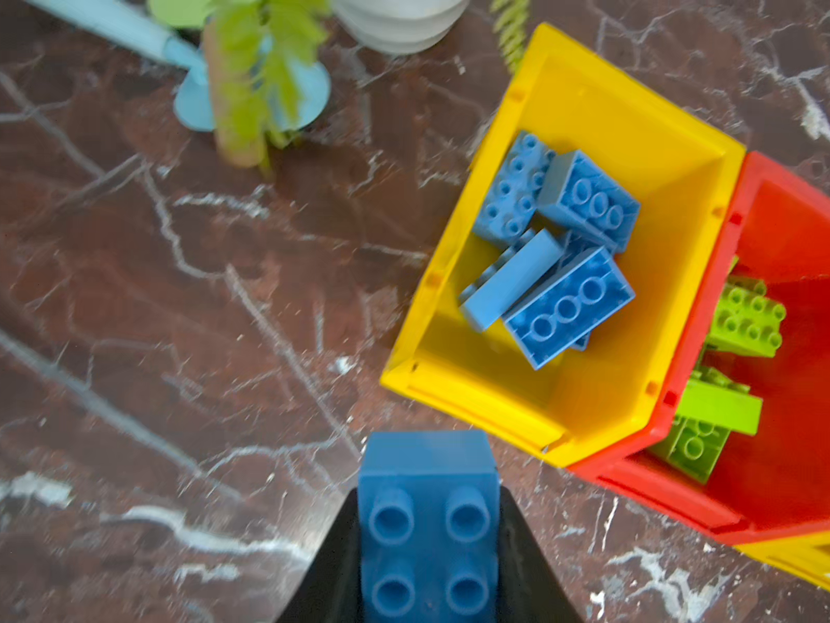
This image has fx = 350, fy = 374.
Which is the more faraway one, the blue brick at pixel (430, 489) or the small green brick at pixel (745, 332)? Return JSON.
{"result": "small green brick"}
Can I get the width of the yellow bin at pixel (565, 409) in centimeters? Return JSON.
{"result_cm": 12.2}
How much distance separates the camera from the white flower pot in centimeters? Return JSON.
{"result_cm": 19.9}
